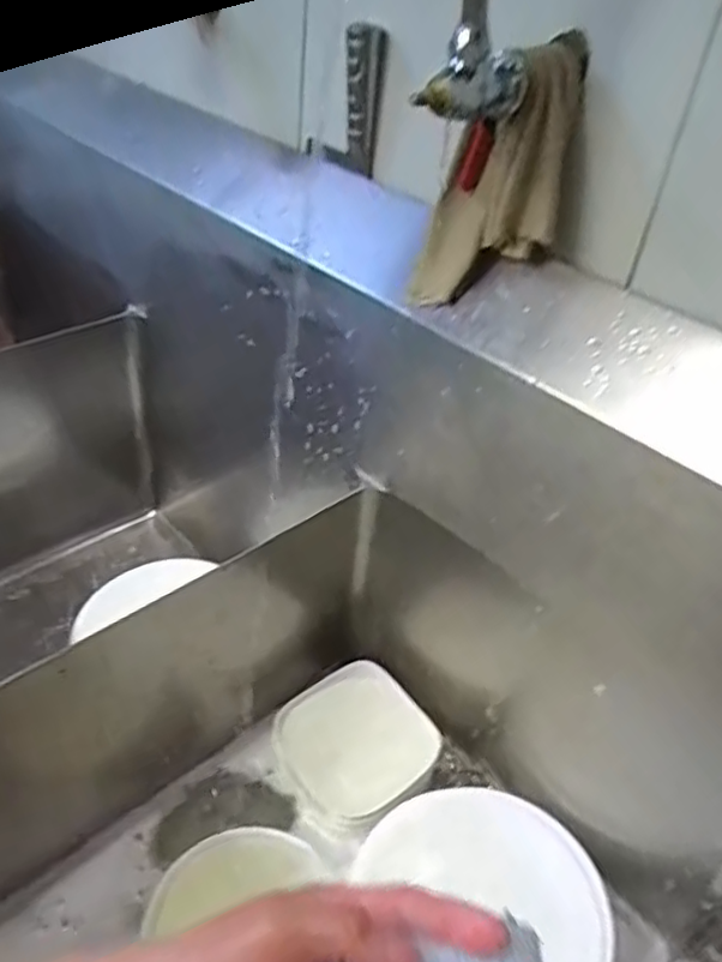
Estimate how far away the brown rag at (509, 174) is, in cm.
60.2
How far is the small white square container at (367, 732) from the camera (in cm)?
80.4
